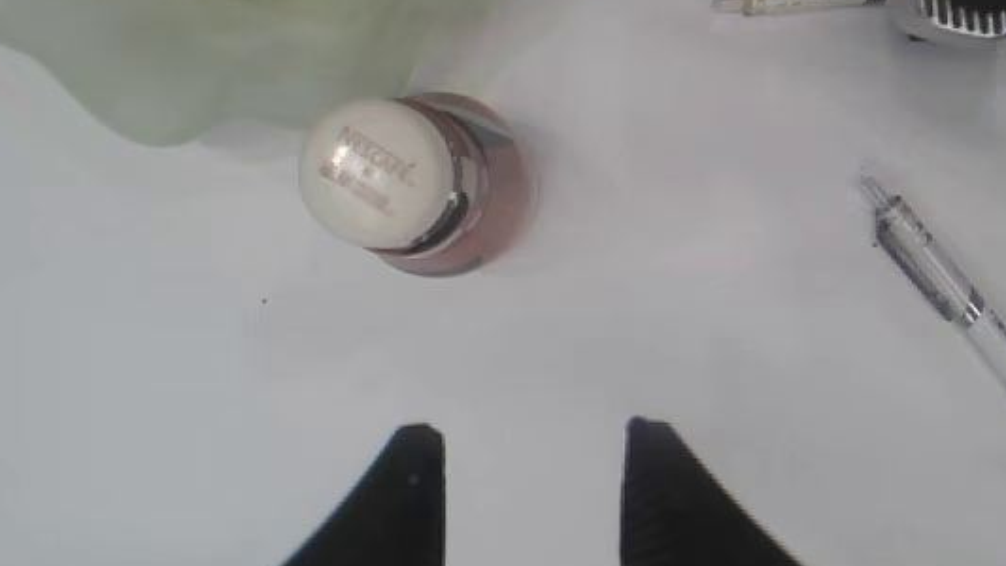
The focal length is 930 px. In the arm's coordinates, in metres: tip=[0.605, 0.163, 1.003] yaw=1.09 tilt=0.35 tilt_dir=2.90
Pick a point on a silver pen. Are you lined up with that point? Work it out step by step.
Silver pen: pixel (910, 244)
Going straight down, the gripper lands at: (574, 310)
Offset right in the image: about 0.121 m
Offset up in the image: about 0.027 m
Image right, in the arm's axes = (cos(yaw), sin(yaw)) = (cos(1.09), sin(1.09)) = (0.462, 0.887)
Image up, in the arm's axes = (-sin(yaw), cos(yaw)) = (-0.887, 0.462)
Move = offset right * image right + offset up * image up = 0.121 * (0.462, 0.887) + 0.027 * (-0.887, 0.462) = (0.032, 0.120) m
New position = tip + move = (0.605, 0.163) + (0.032, 0.120) = (0.637, 0.283) m
Length of the move = sqrt(0.032^2 + 0.120^2) = 0.124 m
Lined up (within 0.02 m)? 0.124 >= 0.02, so no
